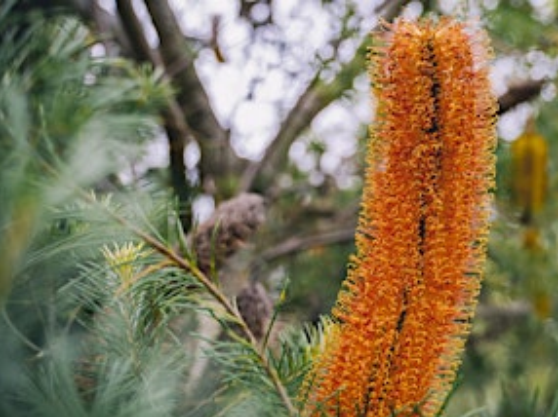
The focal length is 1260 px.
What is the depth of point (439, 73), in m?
0.540
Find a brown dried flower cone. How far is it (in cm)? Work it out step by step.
Position in the image: (227, 230)
Opposite edges: (198, 262), (258, 195)
Apparent size = √((258 − 198)² + (262 − 195)²) = 90 px
Actual size ≈ 5.1 cm
Distance from the camera = focal length × actual size / apparent size = 1260 × 5.1 / 90 = 71.4 cm
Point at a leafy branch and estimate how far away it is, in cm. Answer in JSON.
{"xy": [215, 295], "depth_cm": 51.2}
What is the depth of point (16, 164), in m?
0.421
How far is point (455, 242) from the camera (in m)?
0.535
